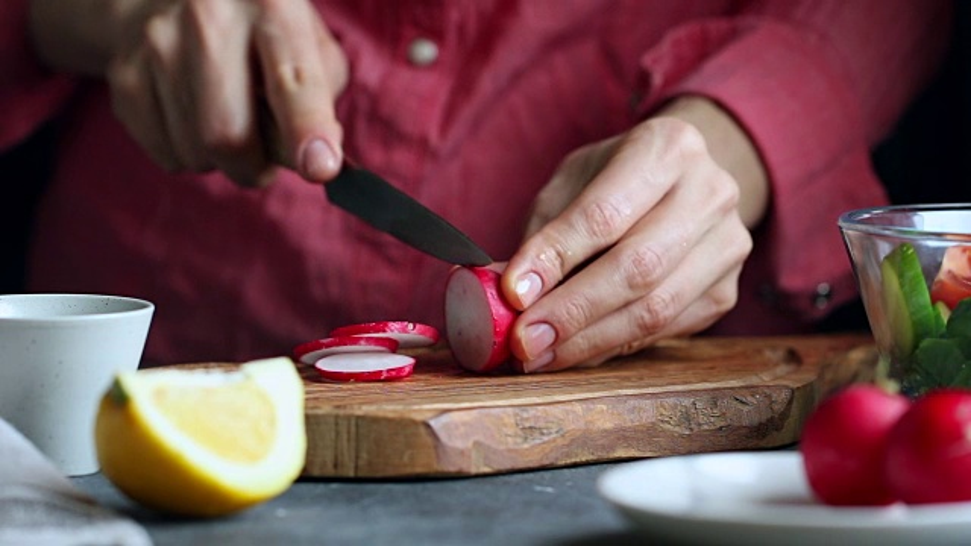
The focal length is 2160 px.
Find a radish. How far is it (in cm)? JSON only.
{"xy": [851, 445], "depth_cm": 67.8}
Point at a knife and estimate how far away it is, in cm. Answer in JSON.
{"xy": [384, 207], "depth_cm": 91.2}
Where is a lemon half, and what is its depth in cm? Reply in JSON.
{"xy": [204, 436], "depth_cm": 69.2}
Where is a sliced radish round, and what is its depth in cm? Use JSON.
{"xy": [395, 332], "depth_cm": 89.4}
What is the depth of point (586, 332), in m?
0.889
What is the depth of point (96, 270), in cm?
112.2
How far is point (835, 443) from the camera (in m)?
0.679
